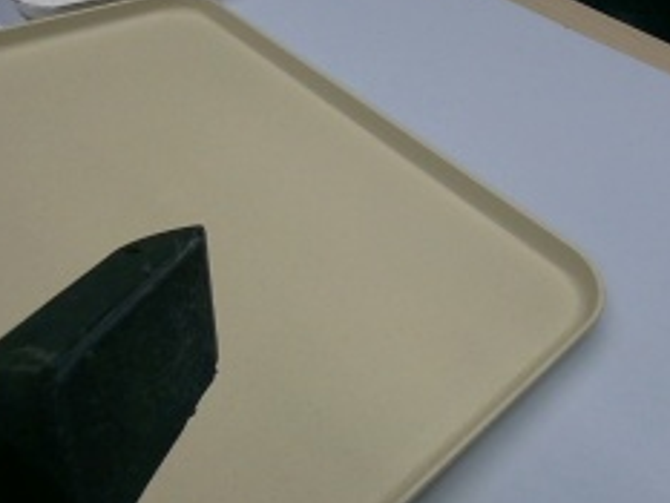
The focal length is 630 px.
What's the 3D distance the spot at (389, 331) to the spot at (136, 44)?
about 0.278 m
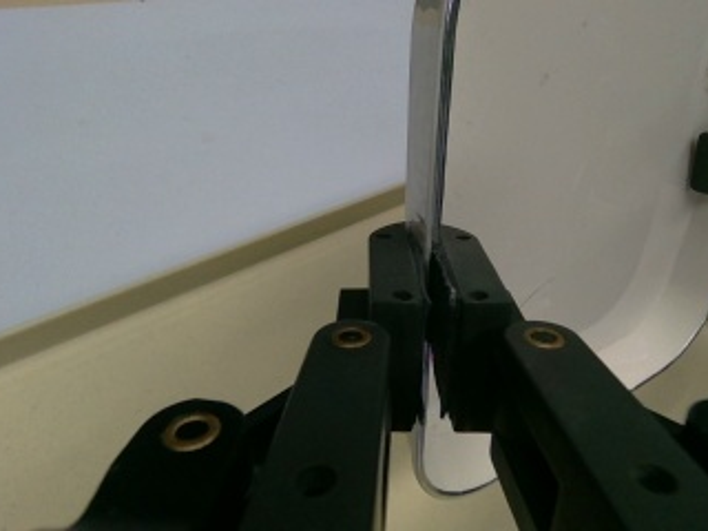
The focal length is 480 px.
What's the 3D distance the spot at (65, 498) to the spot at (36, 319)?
about 0.064 m
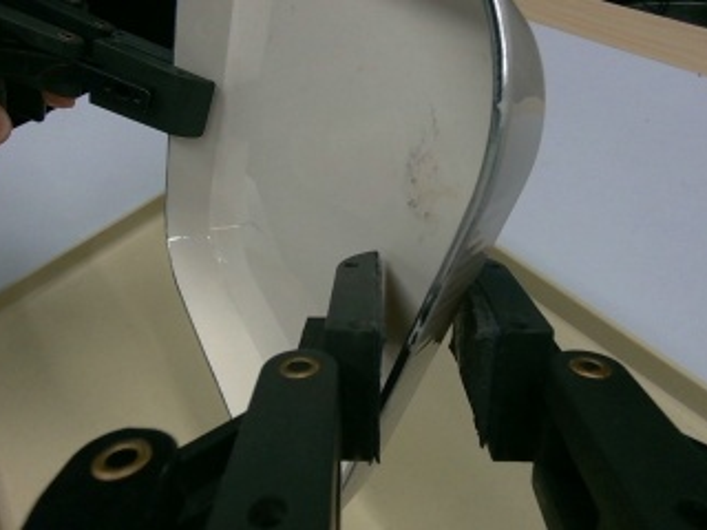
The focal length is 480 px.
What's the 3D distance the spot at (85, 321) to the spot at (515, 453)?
about 0.271 m
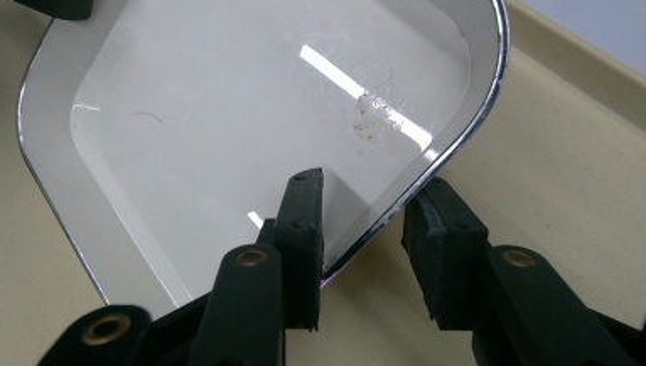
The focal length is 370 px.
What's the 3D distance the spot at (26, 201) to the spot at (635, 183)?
about 0.233 m
